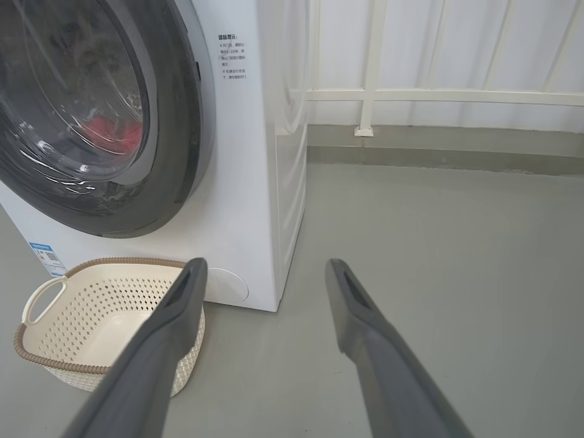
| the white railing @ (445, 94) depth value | 1056 mm |
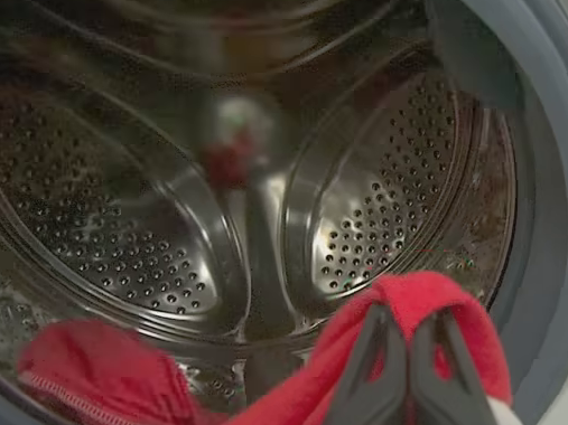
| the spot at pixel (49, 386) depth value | 320 mm |
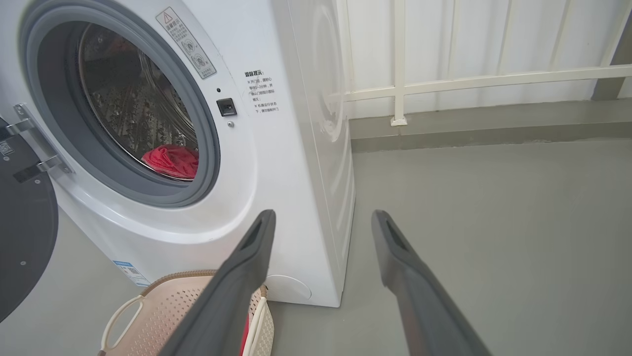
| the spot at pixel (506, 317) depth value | 441 mm |
